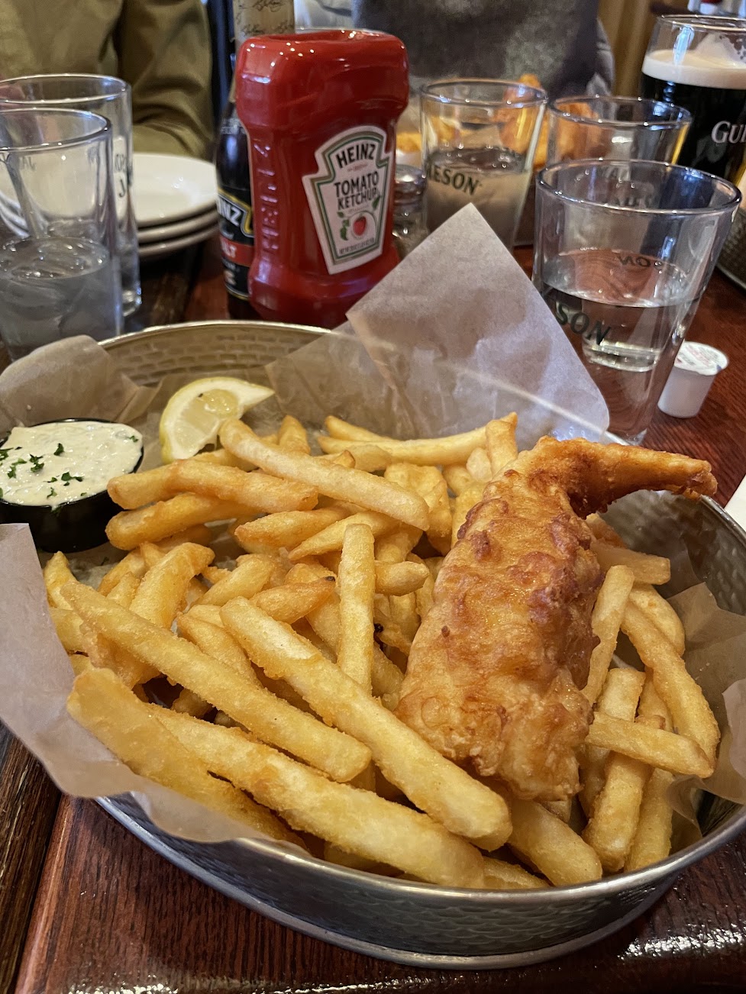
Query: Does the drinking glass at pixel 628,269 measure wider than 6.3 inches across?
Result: no
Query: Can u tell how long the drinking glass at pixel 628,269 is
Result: 5.1 inches or so.
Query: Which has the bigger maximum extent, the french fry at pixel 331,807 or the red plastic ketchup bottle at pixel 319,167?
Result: I'd go with the red plastic ketchup bottle.
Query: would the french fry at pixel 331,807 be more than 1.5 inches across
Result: no
